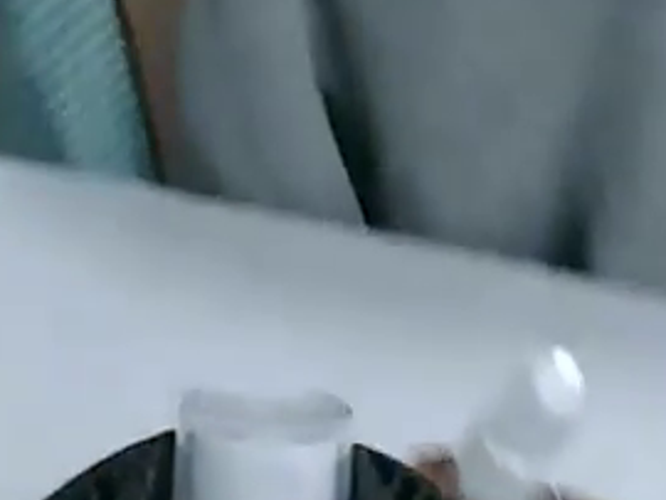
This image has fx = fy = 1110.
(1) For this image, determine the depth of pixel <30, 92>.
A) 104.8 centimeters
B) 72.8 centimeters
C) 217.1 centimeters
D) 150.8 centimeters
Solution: A)
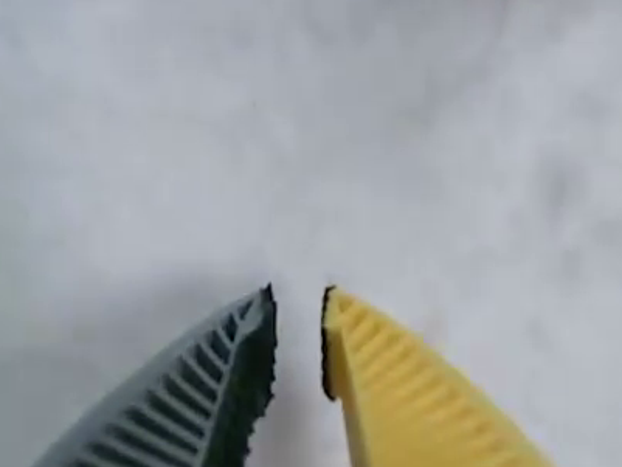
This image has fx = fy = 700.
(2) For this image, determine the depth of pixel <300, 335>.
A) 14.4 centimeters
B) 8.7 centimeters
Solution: A)
